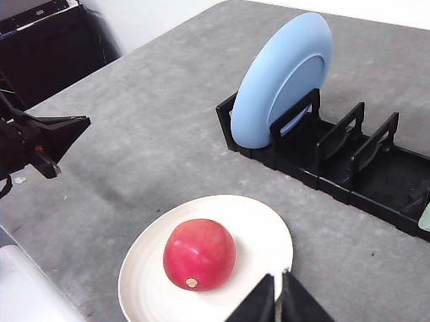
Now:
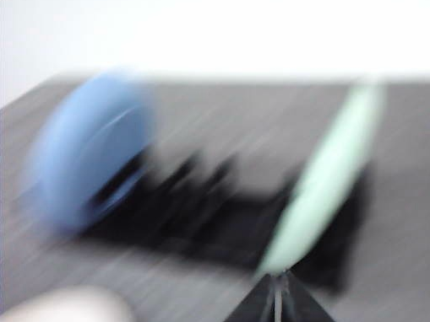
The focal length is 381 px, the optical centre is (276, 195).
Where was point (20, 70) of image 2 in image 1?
out of view
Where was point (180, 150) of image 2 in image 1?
[341, 93]
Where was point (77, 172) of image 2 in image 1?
[271, 102]
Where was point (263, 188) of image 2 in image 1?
[419, 149]
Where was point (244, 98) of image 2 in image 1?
[414, 50]
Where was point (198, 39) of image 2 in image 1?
out of view
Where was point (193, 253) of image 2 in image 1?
[345, 194]
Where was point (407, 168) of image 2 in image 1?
out of view
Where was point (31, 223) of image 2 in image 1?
[209, 133]
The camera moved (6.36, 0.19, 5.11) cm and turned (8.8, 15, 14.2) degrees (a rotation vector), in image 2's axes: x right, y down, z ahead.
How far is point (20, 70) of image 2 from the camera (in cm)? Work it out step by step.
Same point in image 1: out of view, so can't triangulate
Estimated depth ≈ 104.7 cm
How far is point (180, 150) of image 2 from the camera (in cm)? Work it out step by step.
Same point in image 1: (341, 93)
Lens distortion: small
With the camera's turn undone = (341, 93) rotated by (-8.8, -15, -14.2) degrees = (222, 153)
Parallax in x = 222 - 180 = 42 px
Pixels from centre = 222 - 276 = -54 px
Depth = (focal length · move right - pixels from centre · move ahead) / parallax = (381 · 6.36 - (-54) · 5.11) / 42 = (2423.16 - (-275.94)) / 42 = 2699.1 / 42 = 64.3 cm
